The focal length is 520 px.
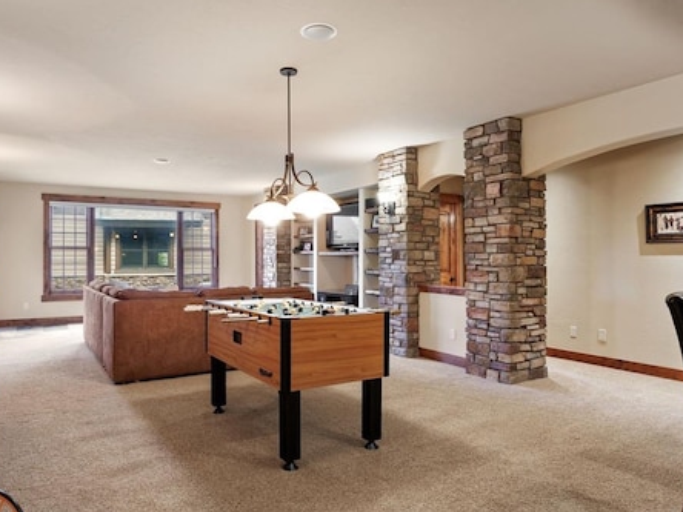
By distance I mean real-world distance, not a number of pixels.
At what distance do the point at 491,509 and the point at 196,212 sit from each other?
9055 millimetres

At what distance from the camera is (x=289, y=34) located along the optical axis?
3.05 metres

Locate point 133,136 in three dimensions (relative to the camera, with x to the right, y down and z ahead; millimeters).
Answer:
(-2245, -1288, 5519)

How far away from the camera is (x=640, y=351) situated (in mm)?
5225

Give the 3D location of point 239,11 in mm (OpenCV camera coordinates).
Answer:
(-548, -1303, 2763)

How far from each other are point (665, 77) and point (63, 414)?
197 inches

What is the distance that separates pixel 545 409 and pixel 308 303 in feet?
6.45

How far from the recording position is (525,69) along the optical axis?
12.0ft

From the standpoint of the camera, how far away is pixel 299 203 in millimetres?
3422

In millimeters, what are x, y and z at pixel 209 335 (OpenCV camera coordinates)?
(-1008, 613, 3922)

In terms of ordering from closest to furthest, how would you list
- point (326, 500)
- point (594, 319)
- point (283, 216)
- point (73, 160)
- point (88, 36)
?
point (326, 500) → point (88, 36) → point (283, 216) → point (594, 319) → point (73, 160)

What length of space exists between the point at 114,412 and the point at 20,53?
2.54 metres

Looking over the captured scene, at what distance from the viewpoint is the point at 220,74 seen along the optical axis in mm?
3689

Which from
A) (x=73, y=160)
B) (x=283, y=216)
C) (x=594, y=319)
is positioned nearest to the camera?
(x=283, y=216)

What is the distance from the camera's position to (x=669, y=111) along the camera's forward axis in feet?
12.6

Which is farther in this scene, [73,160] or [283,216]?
[73,160]

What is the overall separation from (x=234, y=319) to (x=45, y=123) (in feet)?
10.8

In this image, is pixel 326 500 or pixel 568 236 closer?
pixel 326 500

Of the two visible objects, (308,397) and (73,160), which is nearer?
(308,397)

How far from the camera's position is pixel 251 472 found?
2.73 metres

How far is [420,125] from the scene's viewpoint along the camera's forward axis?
16.7 ft

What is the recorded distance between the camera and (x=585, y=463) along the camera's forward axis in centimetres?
290

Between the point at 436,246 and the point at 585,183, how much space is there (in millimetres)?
1749
